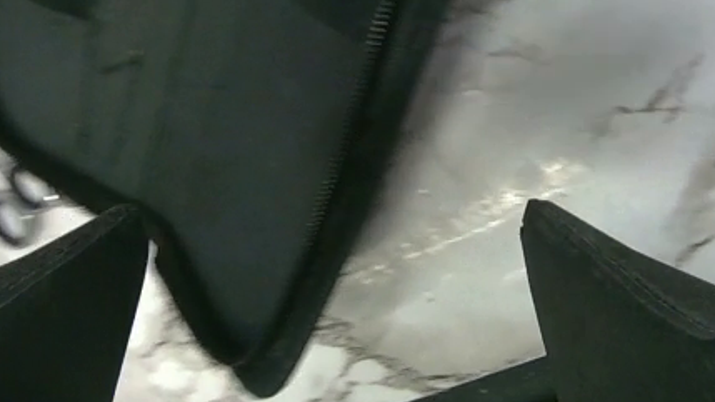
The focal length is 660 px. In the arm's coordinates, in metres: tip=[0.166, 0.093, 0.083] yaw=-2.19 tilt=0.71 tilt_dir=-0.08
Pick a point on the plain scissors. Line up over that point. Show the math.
Plain scissors: pixel (15, 197)
Going straight down, the gripper lands at: (364, 193)
Offset right in the picture ≈ -0.191 m
Offset up in the picture ≈ -0.047 m
Picture right, in the arm's axes = (cos(yaw), sin(yaw)) = (cos(-2.19), sin(-2.19)) = (-0.580, -0.814)
Picture up, in the arm's axes = (-sin(yaw), cos(yaw)) = (0.814, -0.580)
Move = offset right × picture right + offset up × picture up = -0.191 × (-0.580, -0.814) + (-0.047) × (0.814, -0.580) = (0.073, 0.183) m
Target = tip + move = (0.166, 0.093) + (0.073, 0.183) = (0.239, 0.276) m
Length of the move = √(0.073² + 0.183²) = 0.197 m
Already lined up (within 0.02 m)? 0.197 ≥ 0.02, so no
